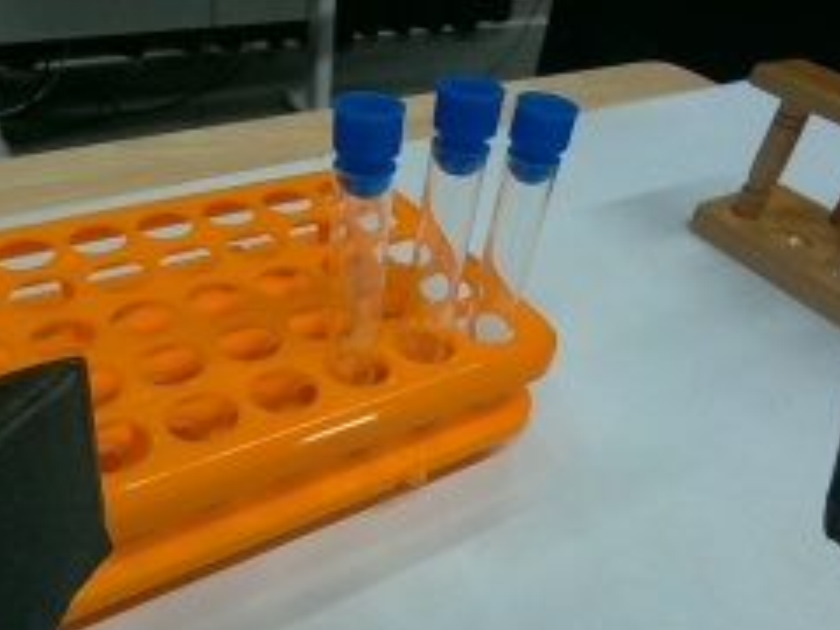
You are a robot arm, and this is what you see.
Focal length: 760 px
Is the blue cap at (369, 110)'s width bigger than 0.03 meters? Answer yes or no.
no
How far do you reckon the blue-capped test tube at (467, 92) is from the blue cap at (369, 110)? Answer in a sentence.
My estimate is 0.026 meters.
Length of the blue cap at (369, 110) (longest side)? Tell me briefly.
Around 0.022 meters long.
How far is the blue-capped test tube at (467, 92) from where the picture was taken? Answer in a sentence.
Its depth is about 0.175 meters.
